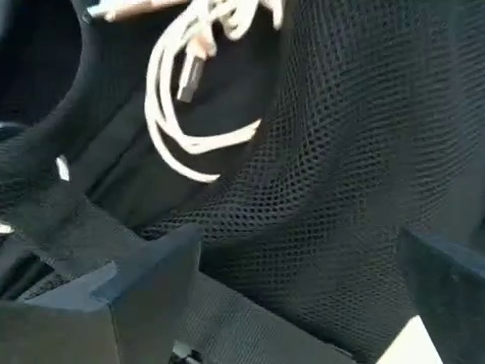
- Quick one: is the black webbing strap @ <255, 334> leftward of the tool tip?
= yes
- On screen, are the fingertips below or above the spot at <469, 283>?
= above
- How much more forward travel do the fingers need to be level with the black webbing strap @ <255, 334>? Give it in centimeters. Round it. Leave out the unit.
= 2
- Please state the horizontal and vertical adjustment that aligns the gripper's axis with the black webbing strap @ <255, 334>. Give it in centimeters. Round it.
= left: 2, then down: 6
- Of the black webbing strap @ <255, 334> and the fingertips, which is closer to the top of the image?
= the fingertips
